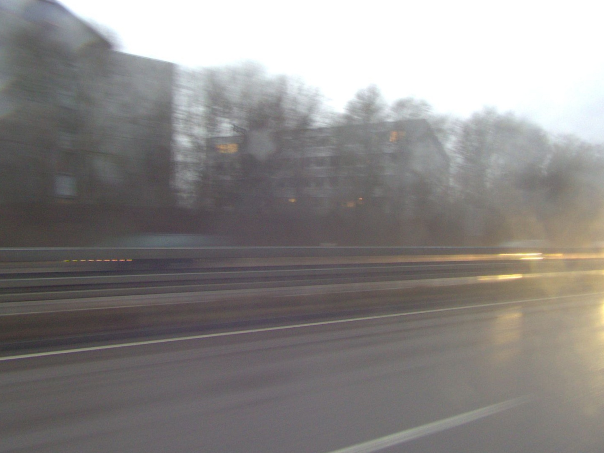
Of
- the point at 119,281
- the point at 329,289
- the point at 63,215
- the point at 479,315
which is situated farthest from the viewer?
the point at 63,215

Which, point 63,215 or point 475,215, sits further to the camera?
point 475,215

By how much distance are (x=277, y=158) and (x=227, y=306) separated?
71.3 feet

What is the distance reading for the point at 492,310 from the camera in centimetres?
837

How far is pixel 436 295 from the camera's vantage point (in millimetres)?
9934

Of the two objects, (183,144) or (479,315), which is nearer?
(479,315)

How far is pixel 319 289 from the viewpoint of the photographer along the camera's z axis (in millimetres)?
9652

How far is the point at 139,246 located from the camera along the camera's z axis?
263 inches

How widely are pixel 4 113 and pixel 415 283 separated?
20740 millimetres

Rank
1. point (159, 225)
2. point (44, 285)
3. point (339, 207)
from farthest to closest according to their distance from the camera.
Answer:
point (339, 207), point (159, 225), point (44, 285)

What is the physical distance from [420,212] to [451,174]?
4582mm

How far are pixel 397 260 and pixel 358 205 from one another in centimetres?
2959

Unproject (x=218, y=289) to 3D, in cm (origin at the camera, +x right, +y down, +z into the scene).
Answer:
(-156, 112, 760)

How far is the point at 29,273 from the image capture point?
6.26 meters

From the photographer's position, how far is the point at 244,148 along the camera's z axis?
2931cm

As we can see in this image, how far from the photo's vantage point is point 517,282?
43.5 ft

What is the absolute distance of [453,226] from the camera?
126 ft

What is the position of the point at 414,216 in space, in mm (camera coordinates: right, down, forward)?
(10679, -909, 40681)

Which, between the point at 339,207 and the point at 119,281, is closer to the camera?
the point at 119,281

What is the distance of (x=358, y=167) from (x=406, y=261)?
23.8m

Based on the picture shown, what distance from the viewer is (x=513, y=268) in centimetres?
1236

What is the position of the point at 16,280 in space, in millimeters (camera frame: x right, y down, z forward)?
(-4028, 735, 5561)

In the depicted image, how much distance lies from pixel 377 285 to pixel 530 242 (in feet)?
18.7
